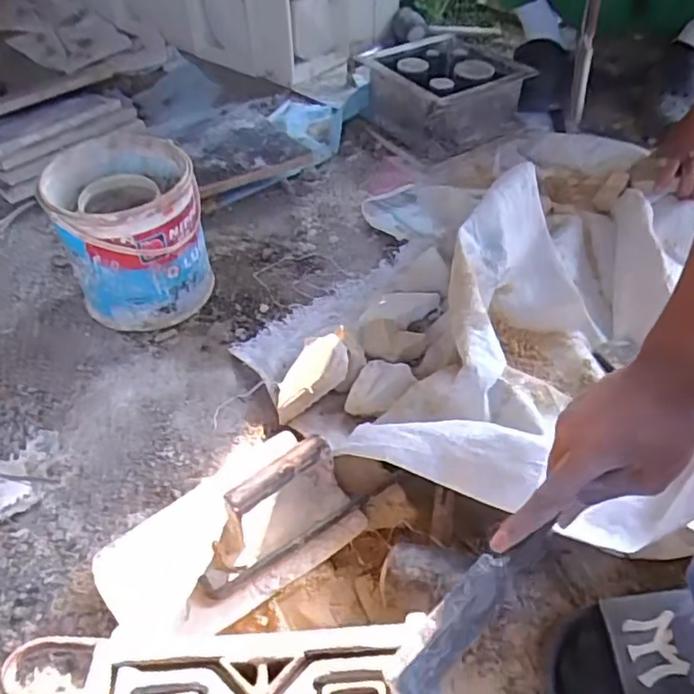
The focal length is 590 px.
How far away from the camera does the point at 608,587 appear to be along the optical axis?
0.559m

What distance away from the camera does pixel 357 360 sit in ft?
2.282

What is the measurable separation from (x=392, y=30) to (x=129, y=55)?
55.8 centimetres

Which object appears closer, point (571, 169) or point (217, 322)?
point (217, 322)

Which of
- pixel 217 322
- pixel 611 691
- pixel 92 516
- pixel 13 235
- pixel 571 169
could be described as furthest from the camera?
pixel 571 169

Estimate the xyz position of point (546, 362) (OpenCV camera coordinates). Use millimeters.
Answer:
(254, 20, 751)

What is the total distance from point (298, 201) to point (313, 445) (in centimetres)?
55.8

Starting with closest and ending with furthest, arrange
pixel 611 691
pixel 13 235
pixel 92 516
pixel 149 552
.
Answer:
pixel 611 691 < pixel 149 552 < pixel 92 516 < pixel 13 235

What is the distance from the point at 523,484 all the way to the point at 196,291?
495mm

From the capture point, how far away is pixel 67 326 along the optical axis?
0.806m

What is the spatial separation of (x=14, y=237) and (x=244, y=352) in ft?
1.508

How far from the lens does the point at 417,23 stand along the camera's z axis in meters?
1.281

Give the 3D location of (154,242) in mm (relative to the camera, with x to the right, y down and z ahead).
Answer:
(-225, -123, 695)

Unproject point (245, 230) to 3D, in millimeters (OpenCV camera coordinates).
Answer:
(-164, -188, 957)

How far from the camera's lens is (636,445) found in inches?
14.74

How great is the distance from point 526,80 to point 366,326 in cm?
65.9

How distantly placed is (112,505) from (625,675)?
0.497 meters

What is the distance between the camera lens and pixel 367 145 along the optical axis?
1124 mm

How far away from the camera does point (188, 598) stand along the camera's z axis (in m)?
0.517

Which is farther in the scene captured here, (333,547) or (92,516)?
(92,516)

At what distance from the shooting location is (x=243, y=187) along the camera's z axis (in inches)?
38.19

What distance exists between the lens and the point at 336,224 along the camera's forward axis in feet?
3.157

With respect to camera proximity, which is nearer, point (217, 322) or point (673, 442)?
point (673, 442)
